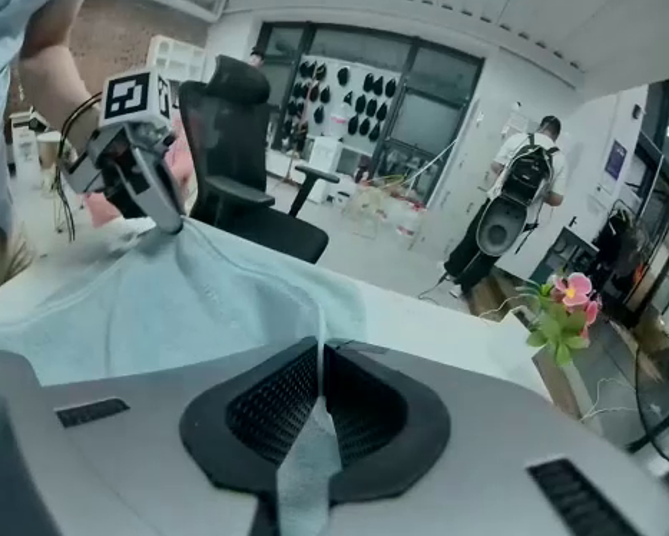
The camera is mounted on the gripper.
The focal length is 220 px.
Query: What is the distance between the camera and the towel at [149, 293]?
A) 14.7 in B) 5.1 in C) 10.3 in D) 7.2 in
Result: D
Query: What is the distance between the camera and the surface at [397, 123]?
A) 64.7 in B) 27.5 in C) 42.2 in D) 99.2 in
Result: D
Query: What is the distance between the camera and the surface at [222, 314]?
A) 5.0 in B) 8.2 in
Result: B
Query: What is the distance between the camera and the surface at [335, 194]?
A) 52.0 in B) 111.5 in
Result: B
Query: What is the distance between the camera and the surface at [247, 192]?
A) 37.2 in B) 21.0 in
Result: B
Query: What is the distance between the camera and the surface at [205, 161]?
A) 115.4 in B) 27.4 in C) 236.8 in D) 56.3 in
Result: B
